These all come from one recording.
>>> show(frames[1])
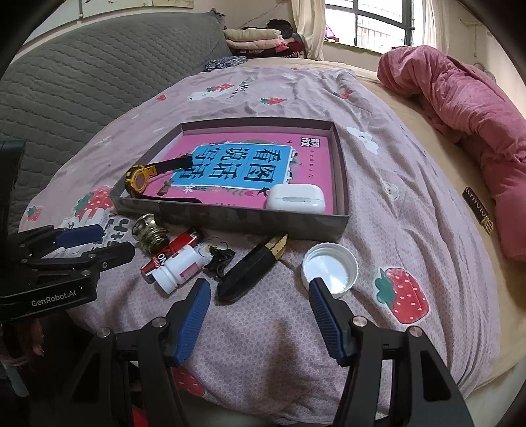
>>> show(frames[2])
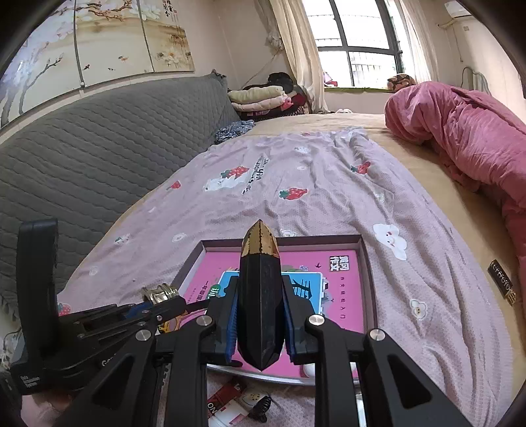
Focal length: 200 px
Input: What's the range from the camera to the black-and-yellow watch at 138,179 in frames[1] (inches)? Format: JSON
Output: {"value_in": 9.4}
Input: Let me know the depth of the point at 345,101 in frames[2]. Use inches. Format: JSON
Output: {"value_in": 84.3}
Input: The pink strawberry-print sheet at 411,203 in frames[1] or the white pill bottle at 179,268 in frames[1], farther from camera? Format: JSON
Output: {"value": "pink strawberry-print sheet"}
